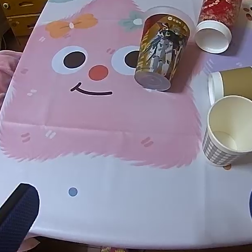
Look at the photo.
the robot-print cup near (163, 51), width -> 64 millimetres
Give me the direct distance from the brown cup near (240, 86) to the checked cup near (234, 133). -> 67 millimetres
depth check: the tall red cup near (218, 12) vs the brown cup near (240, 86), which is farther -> The tall red cup
